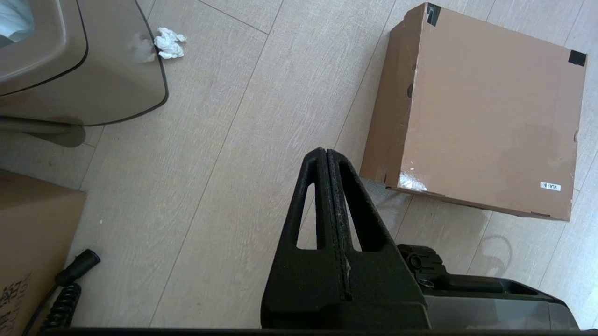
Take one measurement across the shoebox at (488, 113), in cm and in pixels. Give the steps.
Real size ≈ 35.2 cm
Edge pixels: (378, 89), (577, 133)
Size in pixels = √((577 - 378)² + (133 - 89)²) = 204 px
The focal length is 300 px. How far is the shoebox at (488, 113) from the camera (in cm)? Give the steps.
Depth = focal length · real size / size in pixels = 300 · 35.2 / 204 = 51.8 cm
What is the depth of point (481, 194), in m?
0.495
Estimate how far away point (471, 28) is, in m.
0.492
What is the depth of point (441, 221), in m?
0.652
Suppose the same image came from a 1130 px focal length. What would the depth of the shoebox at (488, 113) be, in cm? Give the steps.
Depth = focal length · real size / size in pixels = 1130 · 35.2 / 204 = 195.0 cm
